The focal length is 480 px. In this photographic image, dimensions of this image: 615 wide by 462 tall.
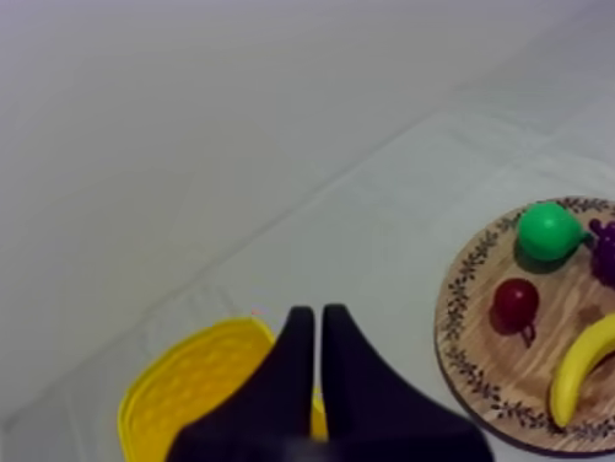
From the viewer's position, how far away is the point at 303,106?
0.70 metres

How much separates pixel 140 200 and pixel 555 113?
2.185 ft

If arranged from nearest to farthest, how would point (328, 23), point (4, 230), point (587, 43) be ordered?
point (4, 230)
point (328, 23)
point (587, 43)

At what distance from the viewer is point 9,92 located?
1.604ft

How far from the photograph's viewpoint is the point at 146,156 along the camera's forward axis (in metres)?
0.62

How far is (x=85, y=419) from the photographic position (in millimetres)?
603

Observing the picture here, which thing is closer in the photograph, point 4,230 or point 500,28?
point 4,230

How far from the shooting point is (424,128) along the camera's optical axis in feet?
2.62

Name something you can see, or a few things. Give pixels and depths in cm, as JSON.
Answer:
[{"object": "basket", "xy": [187, 386], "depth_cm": 49.8}]

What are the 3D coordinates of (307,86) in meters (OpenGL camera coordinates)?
(0.000, 0.216, -0.689)

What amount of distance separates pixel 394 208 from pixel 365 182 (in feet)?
0.29

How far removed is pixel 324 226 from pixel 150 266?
0.890 feet

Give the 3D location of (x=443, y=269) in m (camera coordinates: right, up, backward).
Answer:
(0.170, -0.048, -0.576)

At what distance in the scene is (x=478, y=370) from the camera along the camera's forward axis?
45.3cm

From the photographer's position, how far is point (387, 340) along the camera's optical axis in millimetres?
536

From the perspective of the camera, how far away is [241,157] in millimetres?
689

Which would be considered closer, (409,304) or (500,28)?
(409,304)

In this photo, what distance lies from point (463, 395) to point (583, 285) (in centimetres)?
19.3
